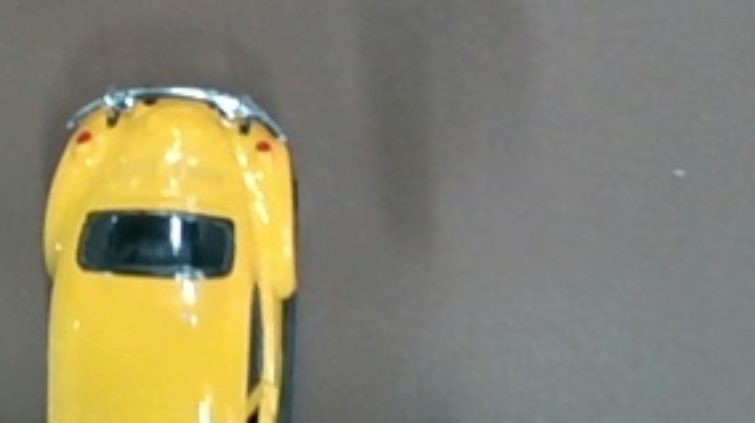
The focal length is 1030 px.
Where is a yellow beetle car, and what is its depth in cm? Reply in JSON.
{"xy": [168, 235], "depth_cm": 17.1}
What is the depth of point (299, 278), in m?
0.202
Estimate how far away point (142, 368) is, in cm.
17.0
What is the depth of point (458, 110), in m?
0.197
